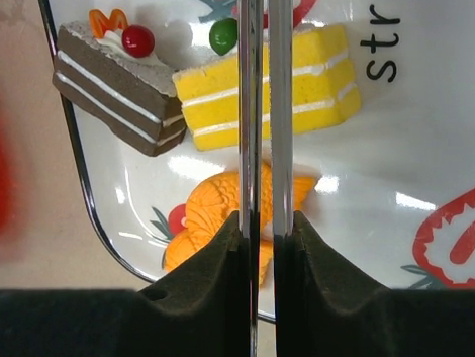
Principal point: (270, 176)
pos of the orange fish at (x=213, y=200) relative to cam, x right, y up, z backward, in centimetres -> (-2.5, -1.1, -17.9)
